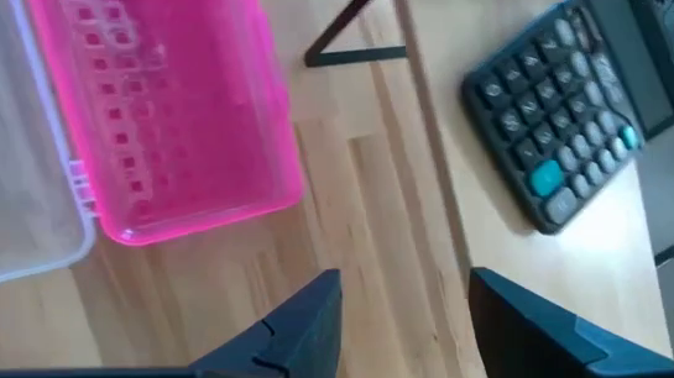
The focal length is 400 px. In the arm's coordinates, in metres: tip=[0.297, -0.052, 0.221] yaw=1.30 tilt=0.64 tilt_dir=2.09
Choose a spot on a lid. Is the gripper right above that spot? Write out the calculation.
Lid: at (32, 221)
Where the gripper would land: (247, 260)
Offset right in the image ≈ -0.135 m
Offset up in the image ≈ 0.025 m
Image right, in the arm's axes = (cos(yaw), sin(yaw)) = (cos(1.30), sin(1.30)) = (0.267, 0.964)
Image up, in the arm's axes = (-sin(yaw), cos(yaw)) = (-0.964, 0.267)
Move = offset right × image right + offset up × image up = -0.135 × (0.267, 0.964) + 0.025 × (-0.964, 0.267) = (-0.060, -0.123) m
Goal = tip + move = (0.297, -0.052) + (-0.060, -0.123) = (0.237, -0.175) m
Length of the move = √((-0.060)² + (-0.123)²) = 0.137 m
Lined up (within 0.02 m)? 0.137 ≥ 0.02, so no
